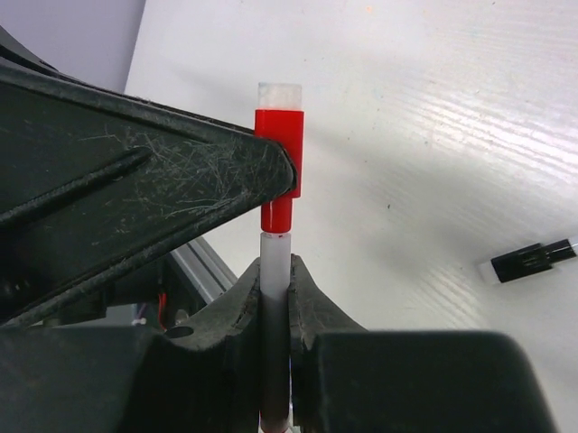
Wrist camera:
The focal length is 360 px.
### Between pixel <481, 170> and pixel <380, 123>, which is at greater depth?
Pixel <380, 123>.

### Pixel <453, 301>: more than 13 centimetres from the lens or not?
Yes.

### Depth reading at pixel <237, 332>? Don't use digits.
Seven centimetres.

